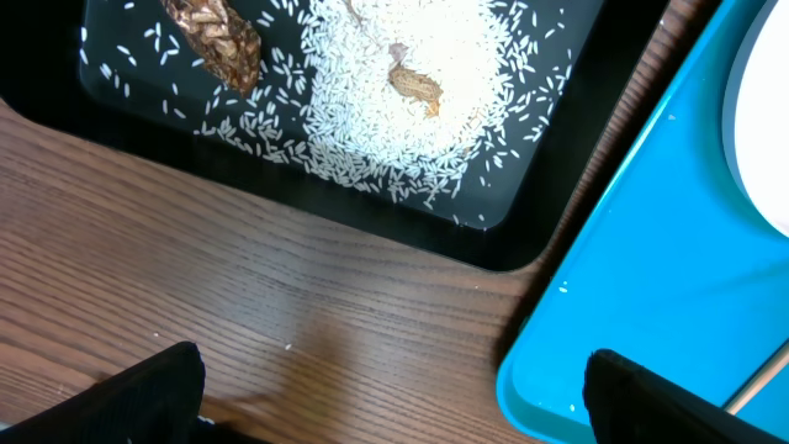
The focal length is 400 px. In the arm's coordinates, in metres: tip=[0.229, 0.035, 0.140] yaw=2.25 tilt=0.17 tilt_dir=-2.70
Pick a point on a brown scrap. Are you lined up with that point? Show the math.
Brown scrap: pixel (414, 85)
Spot straight below the gripper: (384, 219)
Offset right in the image ≈ 0.015 m
Offset up in the image ≈ 0.069 m
Image right, in the arm's axes = (cos(yaw), sin(yaw)) = (cos(2.25), sin(2.25)) = (-0.628, 0.778)
Image up, in the arm's axes = (-sin(yaw), cos(yaw)) = (-0.778, -0.628)
Move = offset right · image right + offset up · image up = 0.015 · (-0.628, 0.778) + 0.069 · (-0.778, -0.628) = (-0.063, -0.032) m
New position = tip + move = (0.229, 0.035) + (-0.063, -0.032) = (0.166, 0.003) m
Distance to move = √((-0.063)² + (-0.032)²) = 0.071 m
Lined up (within 0.02 m)? 0.071 ≥ 0.02, so no
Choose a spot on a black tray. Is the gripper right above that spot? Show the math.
Black tray: pixel (44, 88)
Spot straight below the gripper: (384, 219)
Offset right in the image ≈ -0.163 m
Offset up in the image ≈ 0.065 m
Image right, in the arm's axes = (cos(yaw), sin(yaw)) = (cos(2.25), sin(2.25)) = (-0.628, 0.778)
Image up, in the arm's axes = (-sin(yaw), cos(yaw)) = (-0.778, -0.628)
Move = offset right · image right + offset up · image up = -0.163 · (-0.628, 0.778) + 0.065 · (-0.778, -0.628) = (0.052, -0.168) m
New position = tip + move = (0.229, 0.035) + (0.052, -0.168) = (0.281, -0.133) m
Distance to move = √(0.052² + (-0.168)²) = 0.176 m
Lined up (within 0.02 m)? 0.176 ≥ 0.02, so no
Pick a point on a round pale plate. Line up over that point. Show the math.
Round pale plate: pixel (757, 143)
Spot straight below the gripper: (384, 219)
Offset right in the image ≈ 0.202 m
Offset up in the image ≈ 0.043 m
Image right, in the arm's axes = (cos(yaw), sin(yaw)) = (cos(2.25), sin(2.25)) = (-0.628, 0.778)
Image up, in the arm's axes = (-sin(yaw), cos(yaw)) = (-0.778, -0.628)
Move = offset right · image right + offset up · image up = 0.202 · (-0.628, 0.778) + 0.043 · (-0.778, -0.628) = (-0.160, 0.130) m
New position = tip + move = (0.229, 0.035) + (-0.160, 0.130) = (0.069, 0.165) m
Distance to move = √((-0.160)² + 0.130²) = 0.206 m
Lined up to begin with (within 0.02 m)? 0.206 ≥ 0.02, so no
